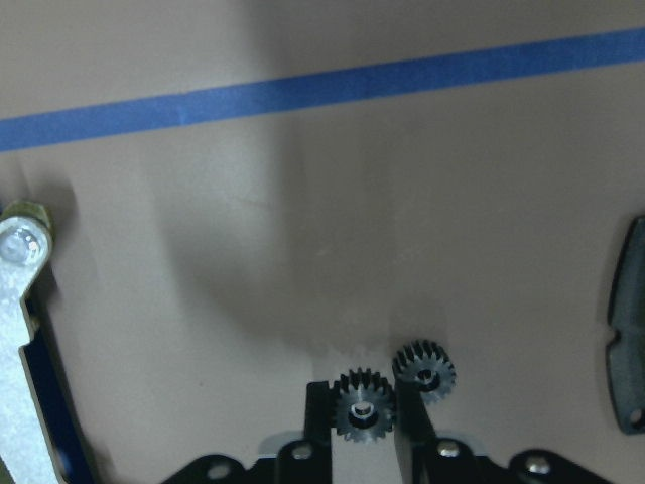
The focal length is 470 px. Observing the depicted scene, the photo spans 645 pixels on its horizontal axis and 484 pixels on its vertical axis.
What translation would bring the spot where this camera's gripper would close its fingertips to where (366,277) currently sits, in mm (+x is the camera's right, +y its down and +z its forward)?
(2, -45, 7)

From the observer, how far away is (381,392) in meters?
0.153

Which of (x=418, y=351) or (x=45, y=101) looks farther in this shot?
(x=418, y=351)

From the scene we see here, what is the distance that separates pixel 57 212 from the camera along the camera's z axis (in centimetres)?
15.7

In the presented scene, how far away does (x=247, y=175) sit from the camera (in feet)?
0.513

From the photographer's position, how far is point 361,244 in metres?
0.164

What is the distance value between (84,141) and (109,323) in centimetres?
6.5

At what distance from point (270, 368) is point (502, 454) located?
0.333ft

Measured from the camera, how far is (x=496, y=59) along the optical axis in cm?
14.9

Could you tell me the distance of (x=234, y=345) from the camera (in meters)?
0.173

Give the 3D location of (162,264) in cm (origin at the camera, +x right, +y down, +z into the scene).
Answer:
(-5.8, 0.8, 16.4)

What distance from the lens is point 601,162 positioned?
0.523 ft

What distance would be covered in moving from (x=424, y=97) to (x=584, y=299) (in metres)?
0.096

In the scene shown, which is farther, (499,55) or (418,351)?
(418,351)

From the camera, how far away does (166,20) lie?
142 mm

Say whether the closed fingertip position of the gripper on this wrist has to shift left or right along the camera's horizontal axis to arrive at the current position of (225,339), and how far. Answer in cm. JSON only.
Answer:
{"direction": "left", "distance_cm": 4.9}

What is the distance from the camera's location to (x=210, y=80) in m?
0.148

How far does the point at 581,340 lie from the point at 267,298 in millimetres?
119

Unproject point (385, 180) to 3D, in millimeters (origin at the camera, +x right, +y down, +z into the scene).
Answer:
(20, -20, 158)

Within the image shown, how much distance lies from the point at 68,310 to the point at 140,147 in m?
0.065

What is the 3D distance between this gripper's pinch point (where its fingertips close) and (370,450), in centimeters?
3.9

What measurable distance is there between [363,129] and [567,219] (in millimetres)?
79

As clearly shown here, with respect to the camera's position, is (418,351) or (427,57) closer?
(427,57)

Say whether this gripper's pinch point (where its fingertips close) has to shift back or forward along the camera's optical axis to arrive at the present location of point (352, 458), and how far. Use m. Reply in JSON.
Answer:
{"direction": "forward", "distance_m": 0.029}

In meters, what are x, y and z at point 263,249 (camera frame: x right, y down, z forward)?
(-0.022, 0.003, 0.164)
